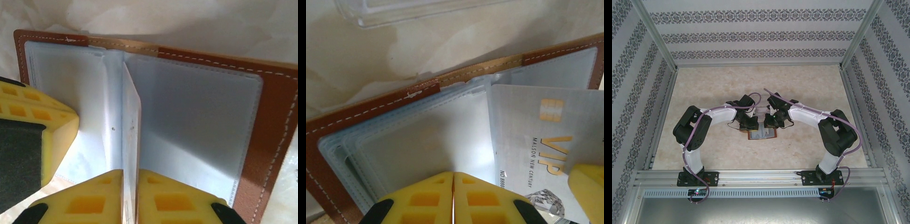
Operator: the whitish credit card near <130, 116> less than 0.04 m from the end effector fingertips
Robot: Yep.
